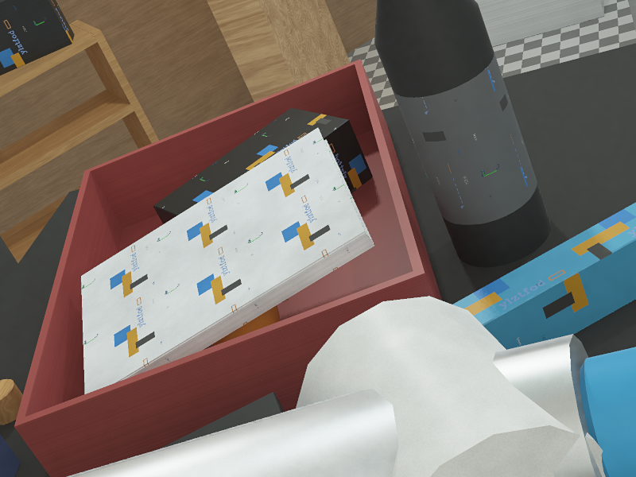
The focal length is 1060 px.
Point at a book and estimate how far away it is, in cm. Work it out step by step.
Pixel: (220, 263)
Edge pixels: (84, 345), (347, 186)
Span in the image = √((347 − 84)² + (345 − 186)²) = 307 px
Real span ≈ 23.5 cm
Distance from the camera = focal length × real span / span in the image = 1060 × 23.5 / 307 = 81.1 cm
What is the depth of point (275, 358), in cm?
71.7
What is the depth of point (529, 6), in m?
3.320
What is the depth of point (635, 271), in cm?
69.7
